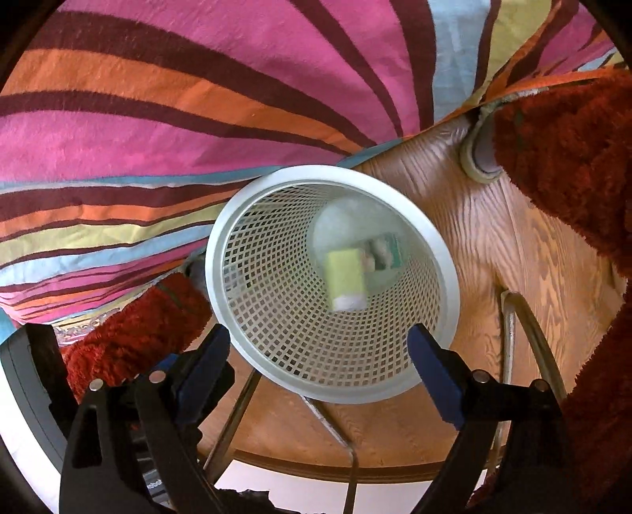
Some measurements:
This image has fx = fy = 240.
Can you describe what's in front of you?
A round white basket with a mesh pattern sits on a wooden surface, with a small yellow-green and white item and another small greenish item inside it. Brightly striped fabric in pink, orange, blue, yellow and maroon fills the top left, and there is fuzzy rust-red material at the sides. Dark gripper fingers reach in from the bottom of the view.
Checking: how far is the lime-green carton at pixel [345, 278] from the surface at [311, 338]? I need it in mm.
98
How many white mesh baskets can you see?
Just one.
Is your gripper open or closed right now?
It's open.
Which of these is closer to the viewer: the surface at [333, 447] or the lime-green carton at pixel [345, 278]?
lime-green carton at pixel [345, 278]
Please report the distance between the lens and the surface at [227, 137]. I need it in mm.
100
